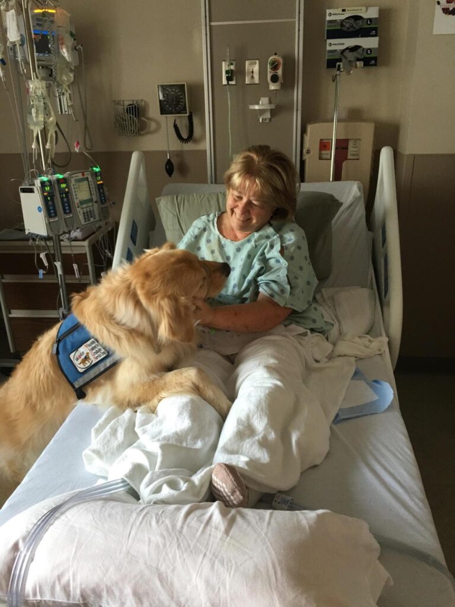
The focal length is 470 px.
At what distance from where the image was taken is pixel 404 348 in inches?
114

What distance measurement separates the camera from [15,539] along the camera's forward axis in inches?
35.5

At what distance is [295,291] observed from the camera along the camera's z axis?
5.57ft

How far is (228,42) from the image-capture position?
8.27ft

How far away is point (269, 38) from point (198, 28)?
0.45m

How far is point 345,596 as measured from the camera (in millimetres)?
791

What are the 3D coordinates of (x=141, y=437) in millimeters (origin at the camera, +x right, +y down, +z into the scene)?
(-228, 355, 1255)

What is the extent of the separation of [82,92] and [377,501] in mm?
2766

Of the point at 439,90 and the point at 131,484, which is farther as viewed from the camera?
the point at 439,90

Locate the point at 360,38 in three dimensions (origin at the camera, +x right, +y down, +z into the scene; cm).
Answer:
(70, -140, 251)

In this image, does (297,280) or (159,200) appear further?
(159,200)

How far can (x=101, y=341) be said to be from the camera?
1.50 meters

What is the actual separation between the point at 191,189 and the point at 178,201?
24 centimetres

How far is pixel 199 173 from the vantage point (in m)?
2.96

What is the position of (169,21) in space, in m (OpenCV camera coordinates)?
(-0.33, -1.61, 2.70)

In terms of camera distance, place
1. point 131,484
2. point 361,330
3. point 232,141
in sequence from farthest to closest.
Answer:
point 232,141 > point 361,330 > point 131,484

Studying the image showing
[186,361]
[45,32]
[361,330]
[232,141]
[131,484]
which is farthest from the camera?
[232,141]

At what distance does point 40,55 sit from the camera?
7.65 ft

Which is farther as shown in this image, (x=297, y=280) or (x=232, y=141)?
(x=232, y=141)

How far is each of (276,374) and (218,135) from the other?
180cm

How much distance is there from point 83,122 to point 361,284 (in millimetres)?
1978

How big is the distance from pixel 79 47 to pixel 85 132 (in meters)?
0.47

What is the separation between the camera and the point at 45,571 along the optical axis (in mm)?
843
